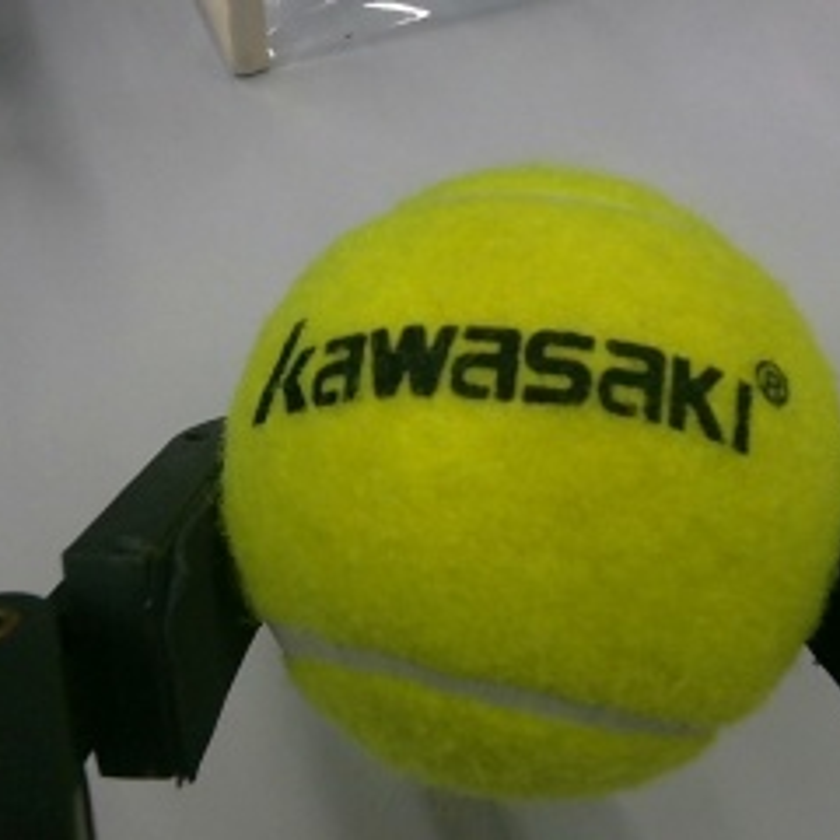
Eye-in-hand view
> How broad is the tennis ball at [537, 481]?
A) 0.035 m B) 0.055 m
B) 0.055 m
